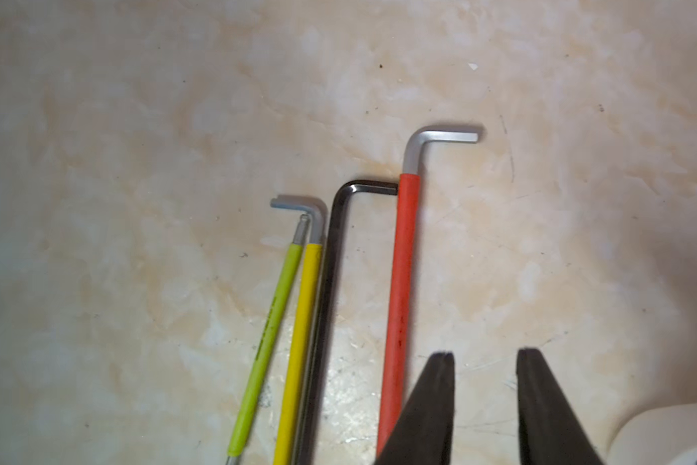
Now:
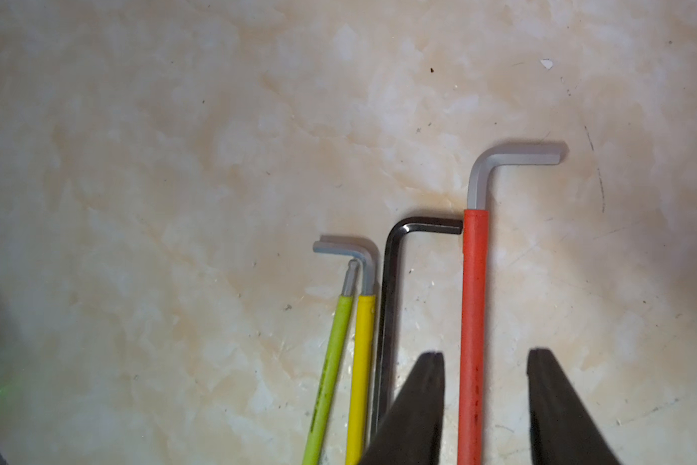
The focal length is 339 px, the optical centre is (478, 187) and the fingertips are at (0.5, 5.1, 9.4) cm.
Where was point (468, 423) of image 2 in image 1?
[392, 350]
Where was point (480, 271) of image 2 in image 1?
[409, 224]
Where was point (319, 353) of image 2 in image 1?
[268, 294]
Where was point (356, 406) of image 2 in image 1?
[297, 339]
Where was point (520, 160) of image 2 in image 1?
[447, 137]
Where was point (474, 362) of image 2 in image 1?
[401, 300]
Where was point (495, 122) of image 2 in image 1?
[429, 109]
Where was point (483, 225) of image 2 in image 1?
[414, 188]
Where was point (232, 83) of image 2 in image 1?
[211, 67]
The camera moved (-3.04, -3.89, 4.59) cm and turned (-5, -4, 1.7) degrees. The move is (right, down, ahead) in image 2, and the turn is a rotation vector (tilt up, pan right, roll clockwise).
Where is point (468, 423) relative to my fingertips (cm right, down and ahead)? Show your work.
Same point in image 1: (392, 350)
Lens distortion: small
Corrected for the turn = (392, 350) rotated by (5, 4, -1.7) degrees = (424, 315)
Disparity in y = 315 - 423 = -108 px
Pixels from centre = 315 - 187 = 128 px
Depth = (focal length * move down - pixels from centre * move ahead) / disparity = (339 * (-3.89) - 128 * 4.59) / (-108) = (-1318.71 - 587.52) / (-108) = -1906.23 / (-108) = 17.7 cm
Right of the camera ~ -0.5 cm
Down from the camera ~ 11.5 cm
From the fingertips = (right, down, depth) - fingertips = (-0.5, 11.5, 17.7) - (0.5, 5.1, 9.4) = (-1.0, 6.4, 8.3) cm
Would the fingertips close on that exact spot? no
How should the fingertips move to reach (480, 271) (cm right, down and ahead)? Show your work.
Same point in image 1: (409, 224)
Lens distortion: small
Corrected for the turn = (409, 224) rotated by (5, 4, -1.7) degrees = (434, 196)
Disparity in y = 196 - 271 = -75 px
Pixels from centre = 196 - 187 = 9 px
Depth = (focal length * move down - pixels from centre * move ahead) / disparity = (339 * (-3.89) - 9 * 4.59) / (-75) = (-1318.71 - 41.31) / (-75) = -1360.02 / (-75) = 18.1 cm
Right of the camera ~ 0.1 cm
Down from the camera ~ 4.2 cm
From the fingertips = (right, down, depth) - fingertips = (0.1, 4.2, 18.1) - (0.5, 5.1, 9.4) = (-0.4, -0.9, 8.7) cm
Would the fingertips close on that exact spot? no
